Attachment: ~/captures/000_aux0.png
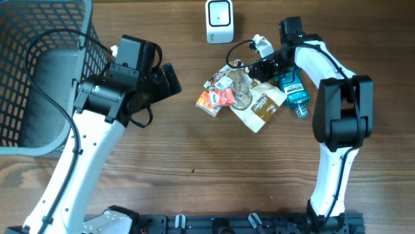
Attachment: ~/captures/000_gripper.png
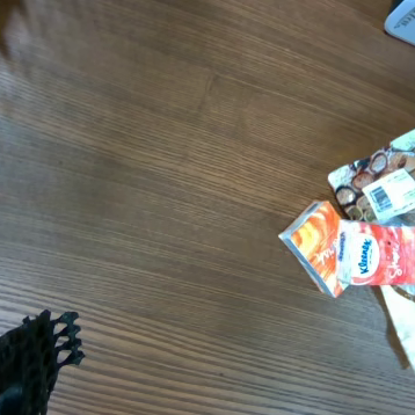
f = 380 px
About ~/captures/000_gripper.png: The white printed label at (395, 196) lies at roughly 0.35 meters from the camera.
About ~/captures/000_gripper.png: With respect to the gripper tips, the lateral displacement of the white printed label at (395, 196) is 0.14 meters right.
